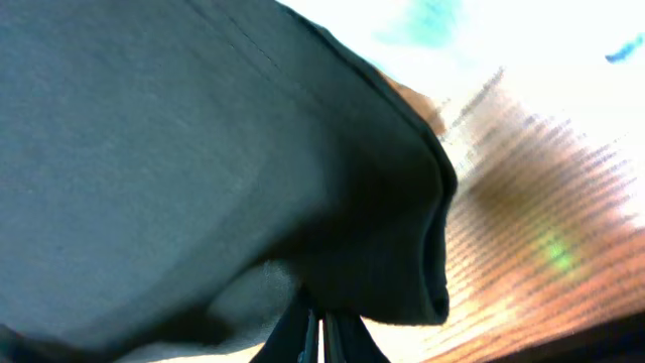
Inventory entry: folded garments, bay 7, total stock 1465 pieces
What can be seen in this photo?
A dark piece of fabric, a pale dotted surface under it, and dark gripper tips at the bottom edge.
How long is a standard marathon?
A standard marathon is 42.195 kilometres long, or about 26.2 miles.
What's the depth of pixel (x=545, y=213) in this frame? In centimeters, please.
11.1
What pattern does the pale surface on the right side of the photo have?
Rows of small dark dots
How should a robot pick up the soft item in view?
Pinch a fold or edge, then lift gently
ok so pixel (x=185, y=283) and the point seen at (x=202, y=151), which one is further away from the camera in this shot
pixel (x=185, y=283)
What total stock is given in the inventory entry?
1465 pieces
